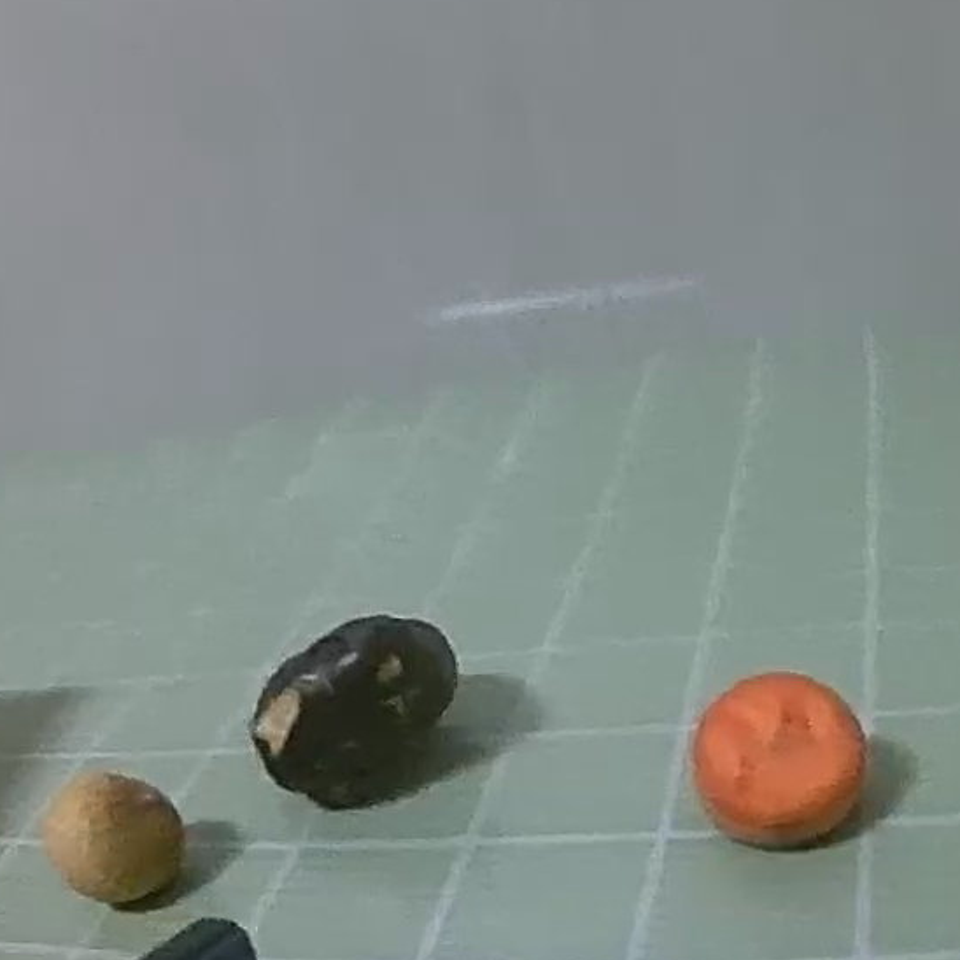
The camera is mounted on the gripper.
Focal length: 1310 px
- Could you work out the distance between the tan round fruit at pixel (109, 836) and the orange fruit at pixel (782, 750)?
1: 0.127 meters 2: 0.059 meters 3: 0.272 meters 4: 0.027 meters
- 1
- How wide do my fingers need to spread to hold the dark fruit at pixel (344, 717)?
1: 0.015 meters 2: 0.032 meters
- 2
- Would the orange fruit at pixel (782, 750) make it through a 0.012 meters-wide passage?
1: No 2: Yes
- 1
